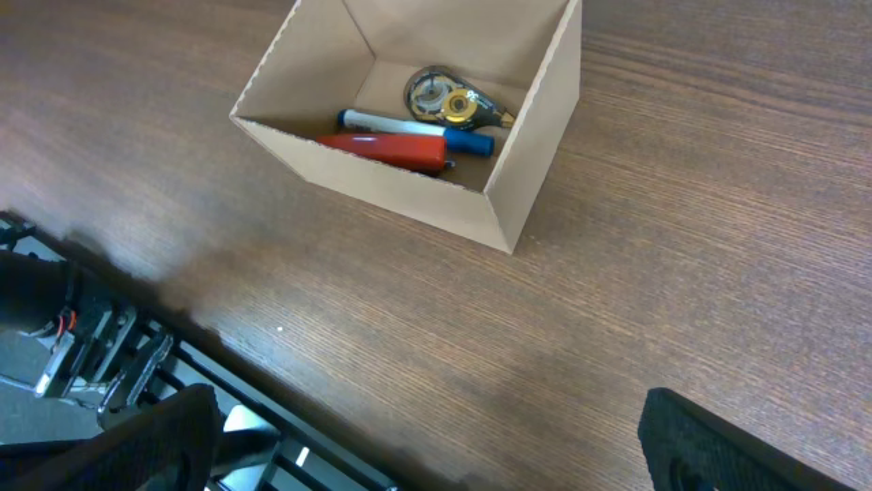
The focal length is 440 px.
Input: Lateral avoidance of the whiteboard marker at pixel <468, 142>: which direction should the gripper move? Answer in JSON.
Output: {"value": "left"}
Input: With respect to the gripper's fingertips, which is farther: the box at pixel <352, 45> or the red marker at pixel <413, 152>? Answer in JSON.
Output: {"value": "box"}
Input: To get the box at pixel <352, 45> onto the whiteboard marker at pixel <468, 142>, is the required image direction down or up? Answer in JSON.
Output: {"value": "down"}
